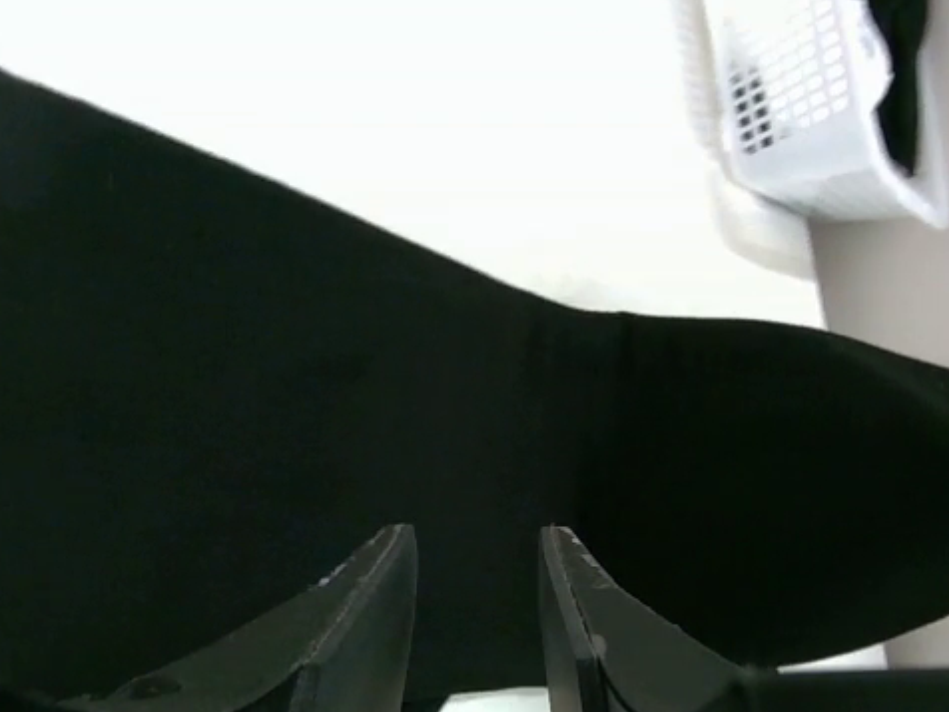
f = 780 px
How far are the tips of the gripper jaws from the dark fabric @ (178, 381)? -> About 120 mm.
